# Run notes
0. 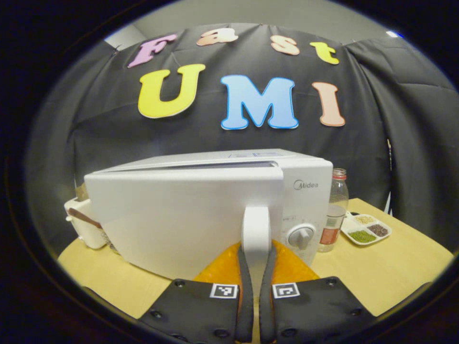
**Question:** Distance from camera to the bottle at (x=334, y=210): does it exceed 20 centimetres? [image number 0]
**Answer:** yes

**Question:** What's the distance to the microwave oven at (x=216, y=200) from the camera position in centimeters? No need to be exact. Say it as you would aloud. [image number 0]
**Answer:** fifteen centimetres

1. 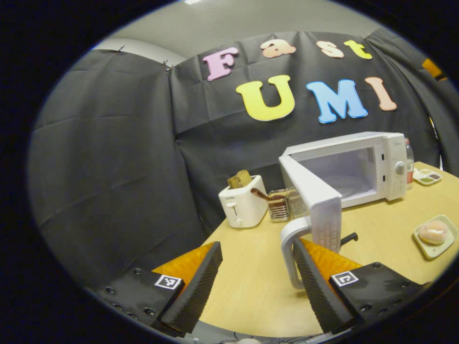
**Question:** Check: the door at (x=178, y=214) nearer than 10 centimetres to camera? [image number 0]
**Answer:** no

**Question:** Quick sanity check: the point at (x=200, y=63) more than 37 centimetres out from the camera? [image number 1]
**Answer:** yes

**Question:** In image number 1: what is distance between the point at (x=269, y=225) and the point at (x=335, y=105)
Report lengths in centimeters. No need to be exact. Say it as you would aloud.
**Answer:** eighty-four centimetres

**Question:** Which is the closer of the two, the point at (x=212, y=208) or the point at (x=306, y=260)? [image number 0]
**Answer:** the point at (x=212, y=208)

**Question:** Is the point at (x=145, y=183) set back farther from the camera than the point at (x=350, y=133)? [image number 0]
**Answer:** no

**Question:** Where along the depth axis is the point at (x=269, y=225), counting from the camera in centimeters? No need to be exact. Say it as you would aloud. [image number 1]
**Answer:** fifty-four centimetres

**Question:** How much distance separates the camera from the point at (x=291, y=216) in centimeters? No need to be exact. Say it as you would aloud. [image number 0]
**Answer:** eighteen centimetres

